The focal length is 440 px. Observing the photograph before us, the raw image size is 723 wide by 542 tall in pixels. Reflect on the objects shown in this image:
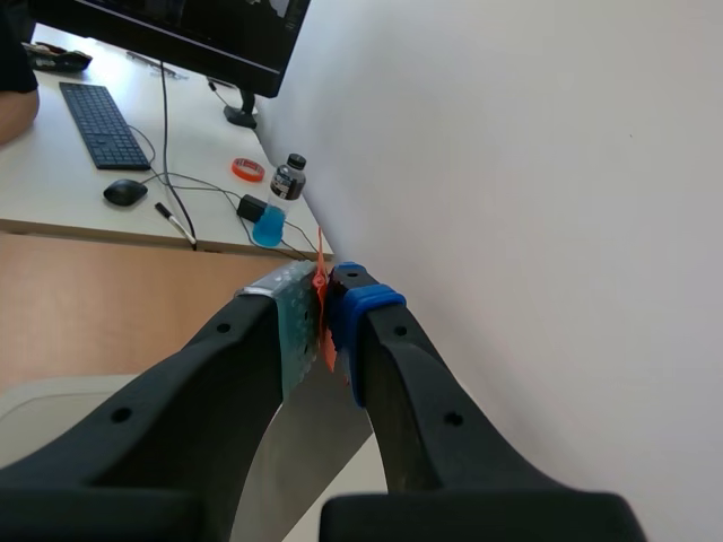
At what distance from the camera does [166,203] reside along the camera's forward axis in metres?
0.961

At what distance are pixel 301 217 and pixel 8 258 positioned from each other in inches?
24.73

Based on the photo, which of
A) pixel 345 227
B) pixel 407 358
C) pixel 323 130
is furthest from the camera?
pixel 323 130

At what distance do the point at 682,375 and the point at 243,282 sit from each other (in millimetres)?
746

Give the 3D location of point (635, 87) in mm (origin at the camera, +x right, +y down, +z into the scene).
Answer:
(353, -239, 576)

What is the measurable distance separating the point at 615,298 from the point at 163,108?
1257 millimetres

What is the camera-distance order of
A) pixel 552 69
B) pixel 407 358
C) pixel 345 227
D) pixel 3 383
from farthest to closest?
pixel 345 227, pixel 552 69, pixel 3 383, pixel 407 358

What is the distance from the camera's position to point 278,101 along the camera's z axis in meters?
1.461

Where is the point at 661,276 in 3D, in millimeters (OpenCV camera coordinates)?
(366, 9, 546)

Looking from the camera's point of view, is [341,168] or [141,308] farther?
[341,168]

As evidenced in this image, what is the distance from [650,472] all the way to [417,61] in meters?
0.825

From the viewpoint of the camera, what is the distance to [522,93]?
28.13 inches

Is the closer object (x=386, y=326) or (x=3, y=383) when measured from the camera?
(x=386, y=326)

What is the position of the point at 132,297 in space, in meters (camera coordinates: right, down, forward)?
(-0.406, 0.050, 0.756)

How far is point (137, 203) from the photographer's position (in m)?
0.918

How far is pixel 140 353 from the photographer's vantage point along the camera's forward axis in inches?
26.98

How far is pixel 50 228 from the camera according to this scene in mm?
780

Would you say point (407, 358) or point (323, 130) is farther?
point (323, 130)

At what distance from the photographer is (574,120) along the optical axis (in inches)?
25.31

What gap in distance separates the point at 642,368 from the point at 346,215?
2.416 ft

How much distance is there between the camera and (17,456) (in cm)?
32.6

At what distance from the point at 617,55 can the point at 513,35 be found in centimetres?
19.6

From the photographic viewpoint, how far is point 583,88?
633 mm
